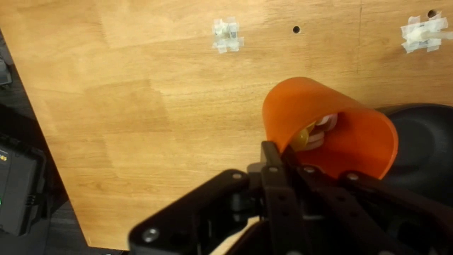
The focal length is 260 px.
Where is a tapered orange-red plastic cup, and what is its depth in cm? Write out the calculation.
Pixel: (359, 148)
Endpoints: (264, 100), (392, 163)
Size in the image = √((392 − 264)² + (163 − 100)²) = 143 px
Actual size ≈ 10.0 cm
Depth = focal length × actual size ÷ size in the image = 260 × 10.0 ÷ 143 = 18.2 cm
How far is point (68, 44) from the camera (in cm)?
45.4
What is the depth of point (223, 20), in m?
0.377
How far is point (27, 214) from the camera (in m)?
1.324
